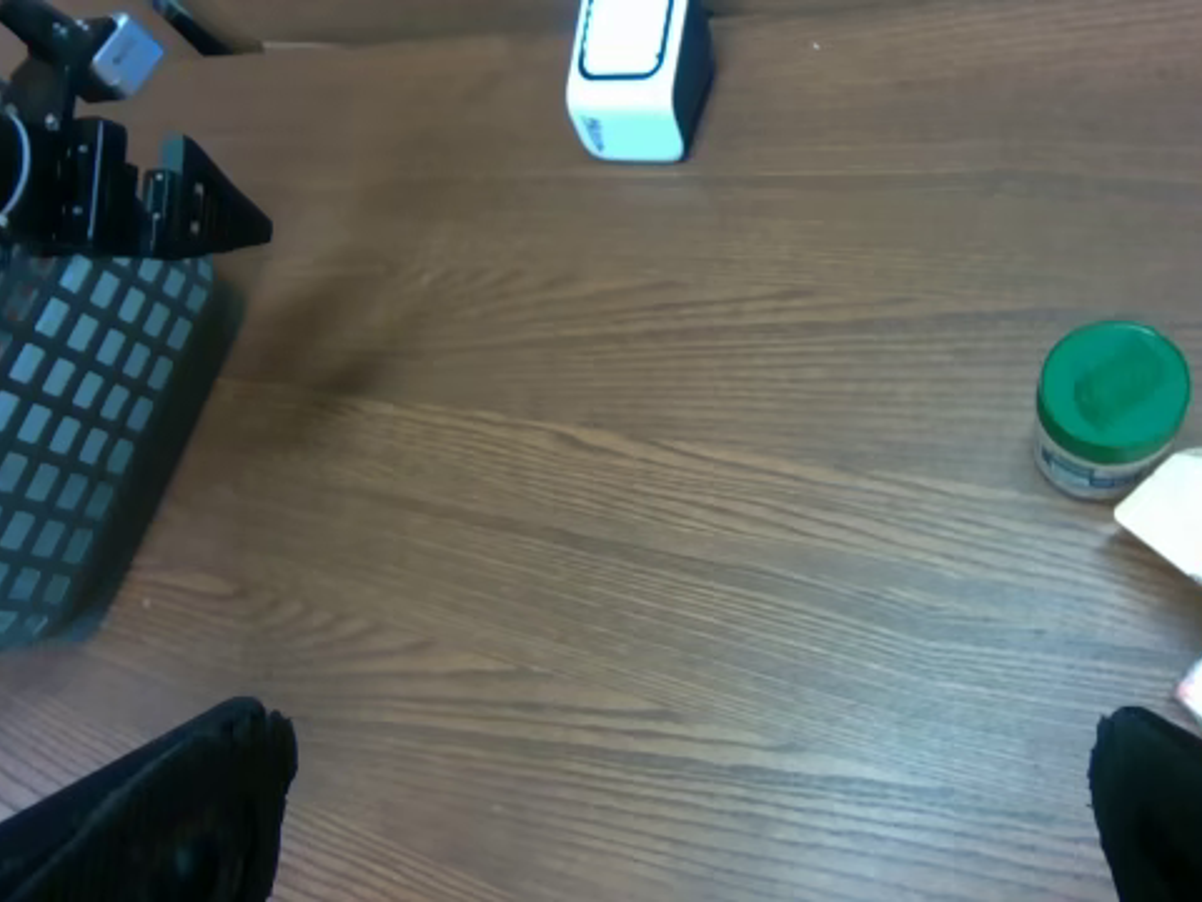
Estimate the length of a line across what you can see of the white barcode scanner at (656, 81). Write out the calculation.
Physical size ≈ 10.6 cm
Edges: (569, 81), (709, 81)
Apparent size = 709 − 569 = 140 px
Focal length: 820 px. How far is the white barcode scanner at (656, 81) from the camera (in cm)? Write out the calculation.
Depth = focal length × physical size ÷ apparent size = 820 × 10.6 ÷ 140 = 62.1 cm
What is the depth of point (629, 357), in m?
0.573
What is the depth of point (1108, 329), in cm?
38.6
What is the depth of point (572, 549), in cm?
53.1
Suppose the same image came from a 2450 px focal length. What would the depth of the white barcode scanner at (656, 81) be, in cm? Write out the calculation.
Depth = focal length × physical size ÷ apparent size = 2450 × 10.6 ÷ 140 = 185.5 cm
